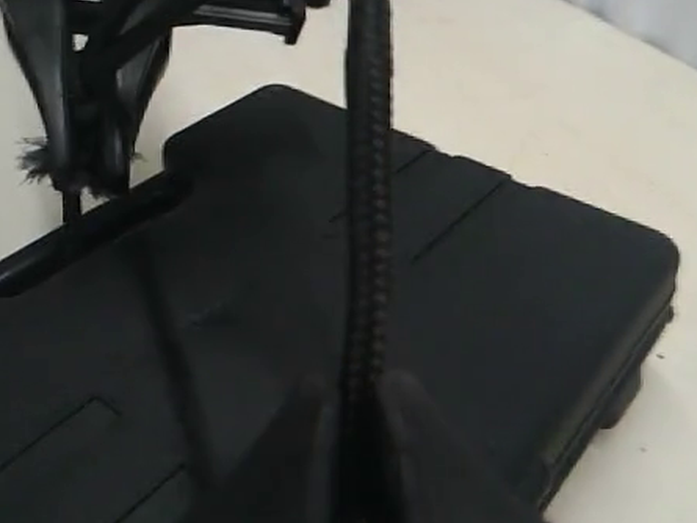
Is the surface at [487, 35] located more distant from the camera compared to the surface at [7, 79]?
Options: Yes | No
Yes
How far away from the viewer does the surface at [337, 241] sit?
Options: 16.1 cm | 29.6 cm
29.6 cm
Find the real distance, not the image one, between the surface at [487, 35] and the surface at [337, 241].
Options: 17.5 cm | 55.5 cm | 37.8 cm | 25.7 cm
37.8 cm
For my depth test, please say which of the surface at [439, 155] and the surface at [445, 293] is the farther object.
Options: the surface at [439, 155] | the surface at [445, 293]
the surface at [439, 155]
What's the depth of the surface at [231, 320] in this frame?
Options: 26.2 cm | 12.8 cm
26.2 cm
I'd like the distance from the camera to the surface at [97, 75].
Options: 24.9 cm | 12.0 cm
24.9 cm
